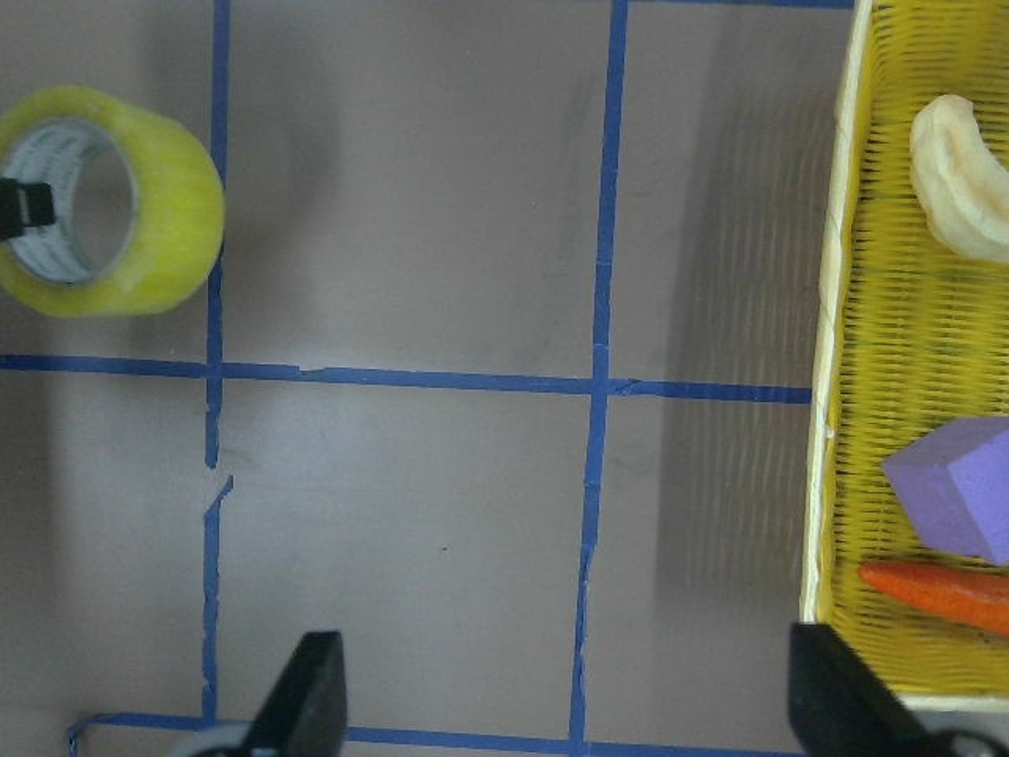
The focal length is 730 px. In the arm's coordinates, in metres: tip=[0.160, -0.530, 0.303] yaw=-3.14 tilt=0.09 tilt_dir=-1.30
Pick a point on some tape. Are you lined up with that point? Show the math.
Tape: pixel (152, 207)
Going straight down, the gripper lands at: (543, 464)
Gap right in the picture ≈ -0.191 m
Gap up in the picture ≈ 0.143 m
Picture right, in the arm's axes = (cos(yaw), sin(yaw)) = (cos(-3.14), sin(-3.14)) = (-1.000, -0.002)
Picture up, in the arm's axes = (-sin(yaw), cos(yaw)) = (0.002, -1.000)
Move = gap right × picture right + gap up × picture up = -0.191 × (-1.000, -0.002) + 0.143 × (0.002, -1.000) = (0.191, -0.143) m
Goal = tip + move = (0.160, -0.530) + (0.191, -0.143) = (0.351, -0.673) m
Length of the move = √(0.191² + (-0.143)²) = 0.239 m
Lined up (within 0.02 m)? 0.239 ≥ 0.02, so no
